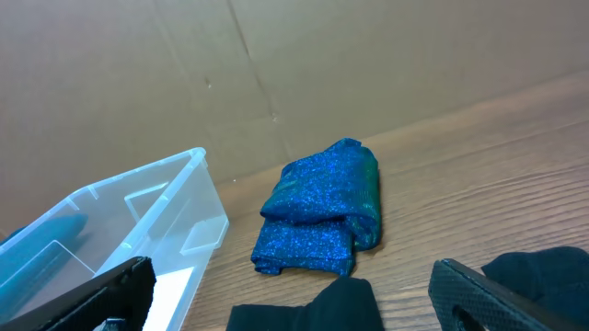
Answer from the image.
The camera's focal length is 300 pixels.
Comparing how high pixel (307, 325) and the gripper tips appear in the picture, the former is lower.
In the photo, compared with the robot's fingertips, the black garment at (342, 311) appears lower.
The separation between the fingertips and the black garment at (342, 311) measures 20.9 centimetres.
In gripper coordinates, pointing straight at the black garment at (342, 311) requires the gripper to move down.
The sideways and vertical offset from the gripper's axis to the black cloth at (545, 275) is 20.6 centimetres right and 11.2 centimetres down.
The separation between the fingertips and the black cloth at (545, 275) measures 26.0 centimetres.
